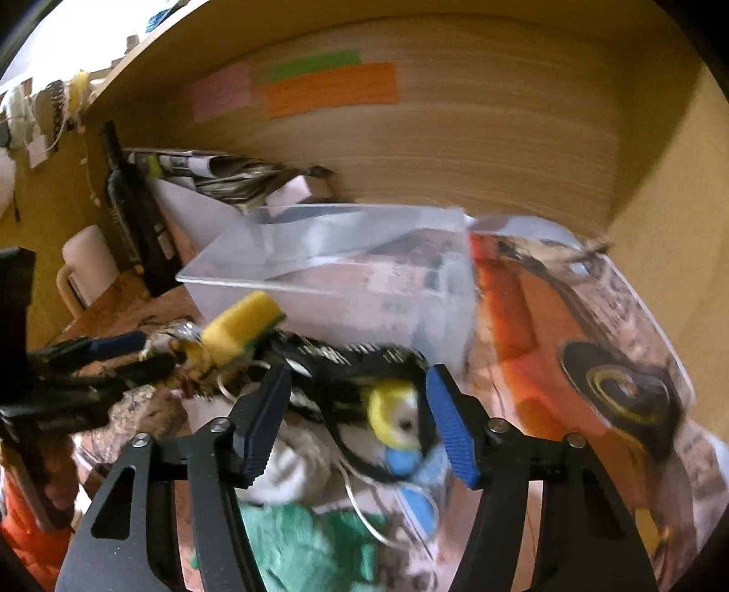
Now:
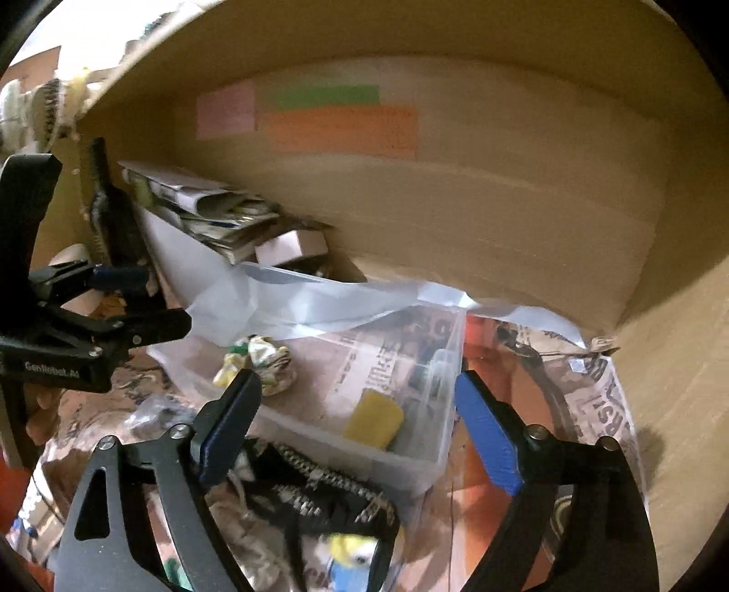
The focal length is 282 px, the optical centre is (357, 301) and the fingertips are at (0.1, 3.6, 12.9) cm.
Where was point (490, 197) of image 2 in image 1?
[468, 125]
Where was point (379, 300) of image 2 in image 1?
[385, 228]
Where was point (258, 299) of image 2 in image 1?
[273, 242]
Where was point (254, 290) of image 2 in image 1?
[268, 235]
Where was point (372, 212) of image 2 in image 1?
[368, 153]
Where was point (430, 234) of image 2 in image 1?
[421, 164]
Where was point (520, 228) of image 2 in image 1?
[498, 147]
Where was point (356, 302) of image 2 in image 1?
[364, 231]
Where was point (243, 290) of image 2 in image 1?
[258, 237]
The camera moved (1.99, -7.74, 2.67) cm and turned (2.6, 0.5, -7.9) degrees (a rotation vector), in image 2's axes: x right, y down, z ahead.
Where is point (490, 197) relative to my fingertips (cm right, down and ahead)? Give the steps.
Same point in image 1: (468, 125)
Lens distortion: too large to triangulate
Depth by eye ≈ 27.2 cm
Right of the camera ≈ 14.7 cm
Down from the camera ≈ -11.5 cm
From the fingertips = (right, down, depth) - fingertips = (14.7, -11.5, 27.2) - (0.1, 3.6, 12.9) = (14.6, -15.1, 14.3) cm
Between the fingers? no
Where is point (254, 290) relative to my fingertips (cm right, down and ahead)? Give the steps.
Same point in image 1: (268, 235)
Lens distortion: too large to triangulate
Depth by eye ≈ 34.1 cm
Right of the camera ≈ -13.2 cm
Down from the camera ≈ -1.4 cm
From the fingertips = (right, down, depth) - fingertips = (-13.2, -1.4, 34.1) - (0.1, 3.6, 12.9) = (-13.3, -5.0, 21.2) cm
Between the fingers? no
